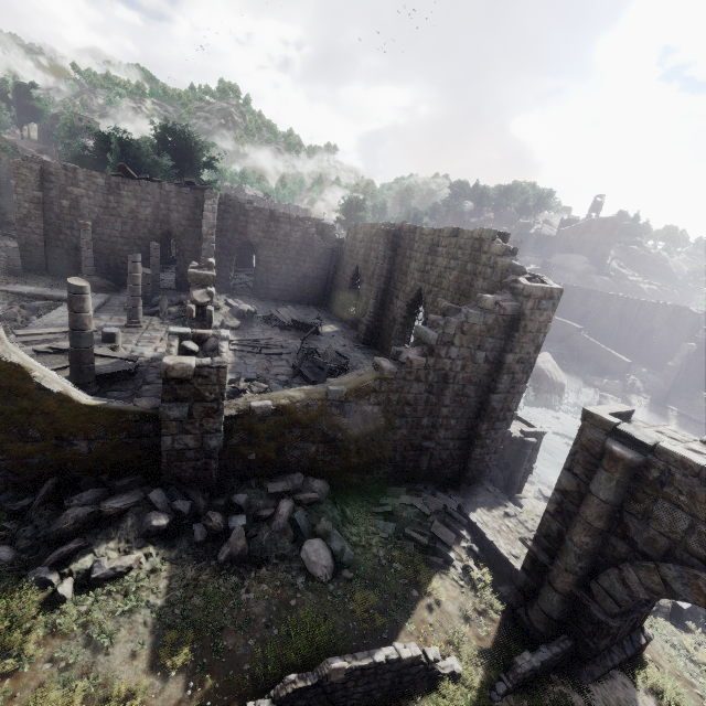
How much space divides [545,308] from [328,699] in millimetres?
10855

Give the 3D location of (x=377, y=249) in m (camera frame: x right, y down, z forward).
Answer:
(1.48, -6.15, 21.05)

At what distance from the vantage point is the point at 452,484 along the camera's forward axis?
13078 millimetres

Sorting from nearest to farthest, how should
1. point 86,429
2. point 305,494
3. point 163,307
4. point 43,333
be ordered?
1. point 86,429
2. point 305,494
3. point 43,333
4. point 163,307

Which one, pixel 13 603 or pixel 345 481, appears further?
pixel 345 481

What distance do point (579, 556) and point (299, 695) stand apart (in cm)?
620

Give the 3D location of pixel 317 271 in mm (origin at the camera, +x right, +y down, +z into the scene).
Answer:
(-2890, -6535, 28453)

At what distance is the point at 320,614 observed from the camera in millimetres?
7406

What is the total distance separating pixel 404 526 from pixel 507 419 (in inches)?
204

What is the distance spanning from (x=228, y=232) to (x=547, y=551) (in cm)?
2538

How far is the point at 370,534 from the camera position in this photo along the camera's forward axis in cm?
993

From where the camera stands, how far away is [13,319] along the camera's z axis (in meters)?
14.8

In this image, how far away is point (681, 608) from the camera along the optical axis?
11656 millimetres

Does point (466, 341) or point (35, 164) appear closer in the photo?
point (466, 341)

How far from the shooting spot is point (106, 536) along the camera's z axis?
7.35m

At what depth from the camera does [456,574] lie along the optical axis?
959cm

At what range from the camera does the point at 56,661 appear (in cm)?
554

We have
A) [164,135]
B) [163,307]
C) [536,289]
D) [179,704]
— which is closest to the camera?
[179,704]

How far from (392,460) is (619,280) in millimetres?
81566

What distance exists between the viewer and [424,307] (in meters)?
16.1

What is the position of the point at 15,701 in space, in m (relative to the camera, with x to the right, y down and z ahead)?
(-4.80, 4.96, 5.03)

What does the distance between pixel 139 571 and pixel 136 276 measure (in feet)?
41.9

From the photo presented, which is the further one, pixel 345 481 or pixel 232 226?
pixel 232 226
